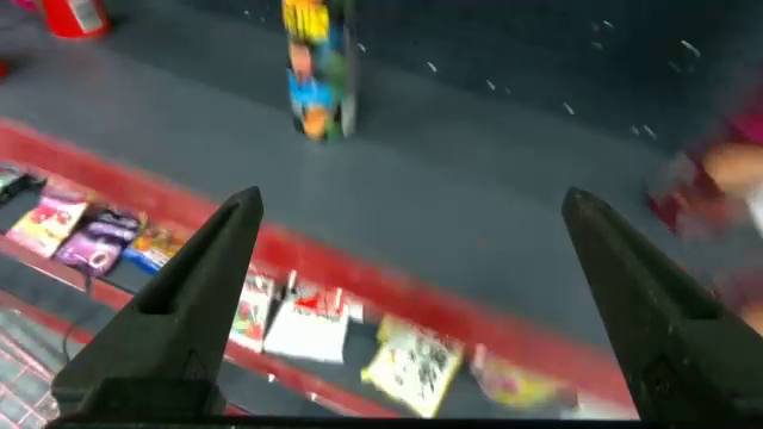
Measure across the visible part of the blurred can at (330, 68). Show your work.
Actual size ≈ 6.0 cm
Edges: (288, 71), (357, 67)
Apparent size = √((357 − 288)² + (71 − 67)²) = 69 px
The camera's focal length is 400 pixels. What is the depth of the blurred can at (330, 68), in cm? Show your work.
Depth = focal length × actual size / apparent size = 400 × 6.0 / 69 = 34.8 cm
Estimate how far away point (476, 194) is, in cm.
37.9
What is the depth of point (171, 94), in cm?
43.5
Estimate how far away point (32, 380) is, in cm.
104.0
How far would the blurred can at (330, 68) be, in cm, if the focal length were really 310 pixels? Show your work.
Depth = focal length × actual size / apparent size = 310 × 6.0 / 69 = 27.0 cm
